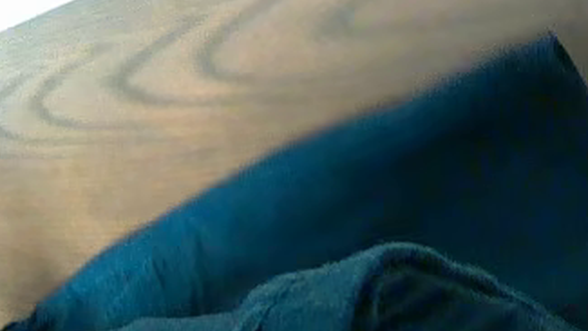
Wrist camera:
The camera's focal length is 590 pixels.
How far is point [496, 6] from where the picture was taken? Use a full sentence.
The camera depth at point [496, 6] is 33.6 centimetres.

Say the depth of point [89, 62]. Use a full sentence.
Point [89, 62] lies at roughly 50.9 centimetres from the camera.

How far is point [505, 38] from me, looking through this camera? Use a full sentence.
In this image, the depth of point [505, 38] is roughly 32.9 centimetres.

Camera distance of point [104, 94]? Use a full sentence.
Measured from the camera, point [104, 94] is 49.1 centimetres away.

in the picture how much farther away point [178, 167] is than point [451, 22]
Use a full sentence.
Along the optical axis, point [178, 167] is offset behind point [451, 22] by 8.6 centimetres.

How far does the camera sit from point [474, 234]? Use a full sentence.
The camera sees point [474, 234] at a depth of 31.6 centimetres.

